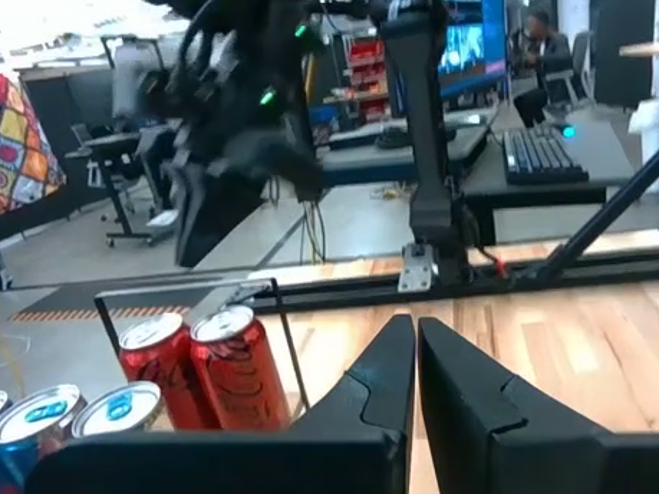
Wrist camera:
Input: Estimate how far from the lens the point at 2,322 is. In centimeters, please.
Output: 326.2 centimeters
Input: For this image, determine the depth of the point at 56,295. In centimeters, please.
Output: 354.9 centimeters
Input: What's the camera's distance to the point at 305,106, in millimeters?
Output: 1167 millimeters
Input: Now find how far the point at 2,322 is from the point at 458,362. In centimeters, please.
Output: 388.9 centimeters
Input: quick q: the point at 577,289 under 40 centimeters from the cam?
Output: nope
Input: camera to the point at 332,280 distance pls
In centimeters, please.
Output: 80.3 centimeters
